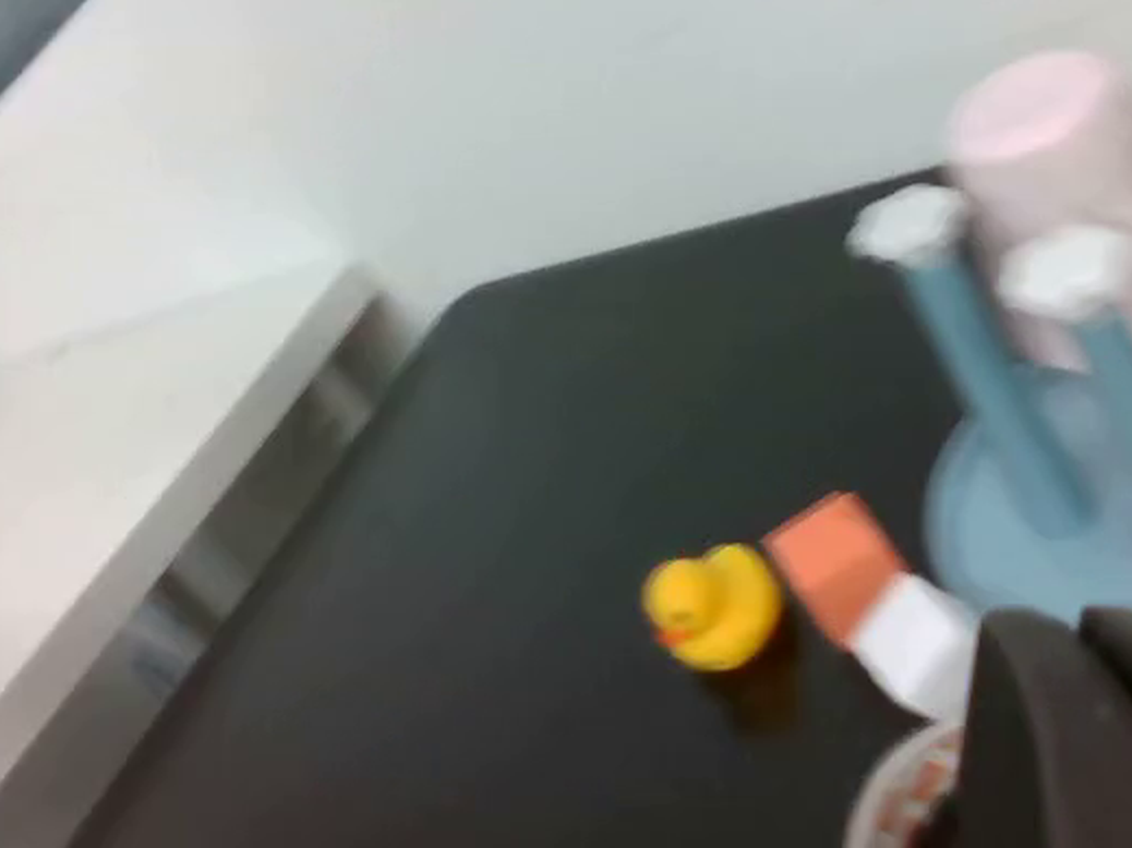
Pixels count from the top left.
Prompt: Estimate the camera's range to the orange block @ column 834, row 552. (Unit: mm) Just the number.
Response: 433

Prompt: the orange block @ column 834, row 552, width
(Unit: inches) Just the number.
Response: 1.3

